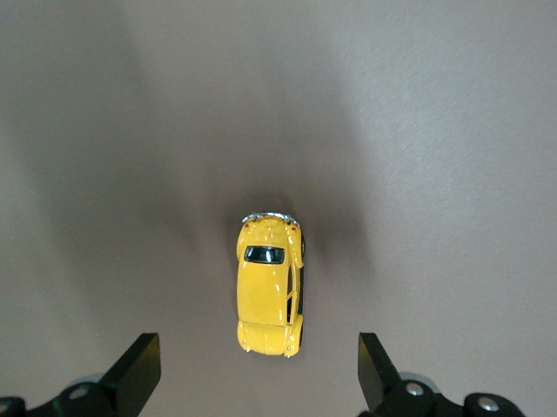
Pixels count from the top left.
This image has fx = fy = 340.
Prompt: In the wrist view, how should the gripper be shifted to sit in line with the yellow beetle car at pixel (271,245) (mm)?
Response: The offset is 4 mm to the right and 36 mm up.

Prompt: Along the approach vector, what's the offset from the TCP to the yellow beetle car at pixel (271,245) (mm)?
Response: Estimated 59 mm.

